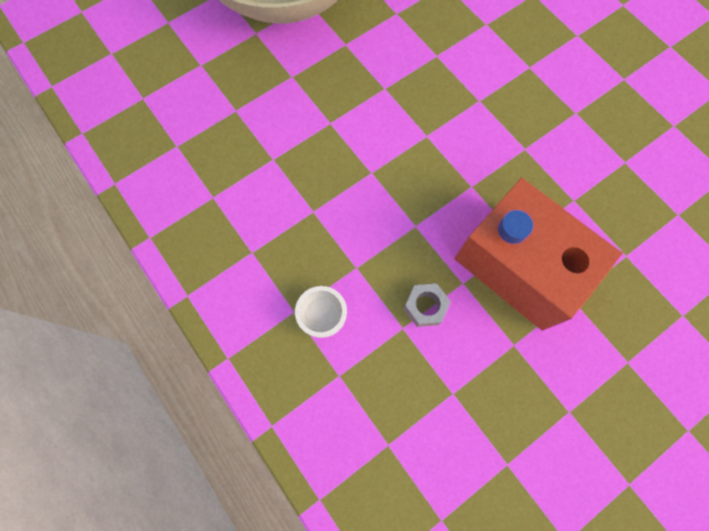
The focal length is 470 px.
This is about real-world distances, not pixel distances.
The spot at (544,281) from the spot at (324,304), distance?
around 5.5 inches
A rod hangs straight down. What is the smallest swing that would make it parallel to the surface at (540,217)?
around 90 deg
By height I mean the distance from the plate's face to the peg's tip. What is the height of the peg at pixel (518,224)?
around 0.4 inches
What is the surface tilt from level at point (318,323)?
around 1 deg
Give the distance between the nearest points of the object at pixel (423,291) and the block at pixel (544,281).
around 1.0 inches
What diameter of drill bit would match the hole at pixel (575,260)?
around 0.7 inches
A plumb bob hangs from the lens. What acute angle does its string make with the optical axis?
around 17 deg
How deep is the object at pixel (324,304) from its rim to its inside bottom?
around 0.6 inches
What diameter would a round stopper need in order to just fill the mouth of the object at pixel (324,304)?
around 1.1 inches
